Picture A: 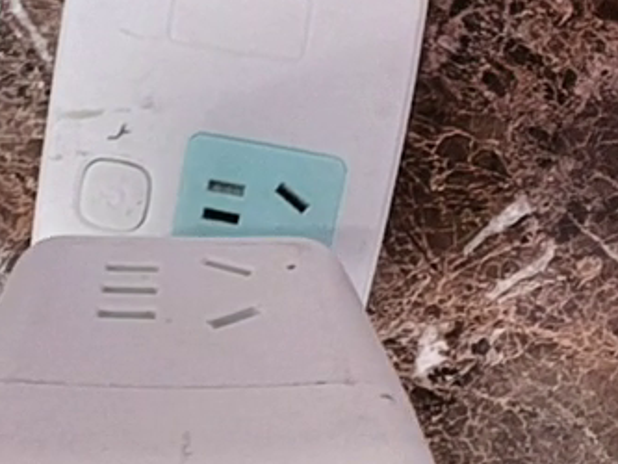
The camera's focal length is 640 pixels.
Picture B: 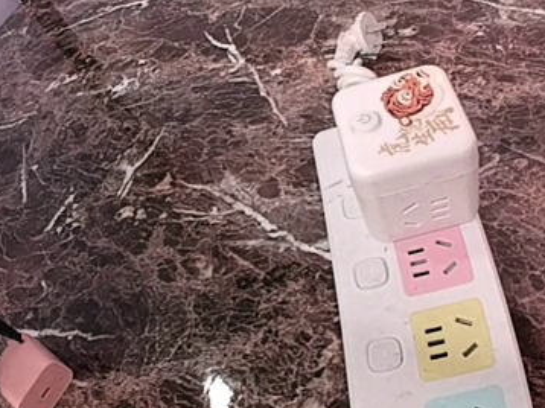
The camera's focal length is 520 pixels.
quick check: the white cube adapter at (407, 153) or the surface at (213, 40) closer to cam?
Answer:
The white cube adapter at (407, 153)
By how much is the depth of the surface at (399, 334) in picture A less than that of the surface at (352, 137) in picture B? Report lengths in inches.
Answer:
1.8 inches
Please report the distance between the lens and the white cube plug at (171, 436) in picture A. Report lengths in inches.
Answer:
2.5 inches
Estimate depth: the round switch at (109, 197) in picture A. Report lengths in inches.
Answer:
5.2 inches
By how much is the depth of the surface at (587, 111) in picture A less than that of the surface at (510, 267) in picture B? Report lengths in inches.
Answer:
3.5 inches
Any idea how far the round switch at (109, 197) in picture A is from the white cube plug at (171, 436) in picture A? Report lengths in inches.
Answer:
3.2 inches
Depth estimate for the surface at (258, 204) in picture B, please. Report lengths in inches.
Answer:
13.3 inches
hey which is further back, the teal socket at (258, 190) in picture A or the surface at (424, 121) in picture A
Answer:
The surface at (424, 121) in picture A
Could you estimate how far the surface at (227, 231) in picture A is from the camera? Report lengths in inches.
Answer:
5.4 inches
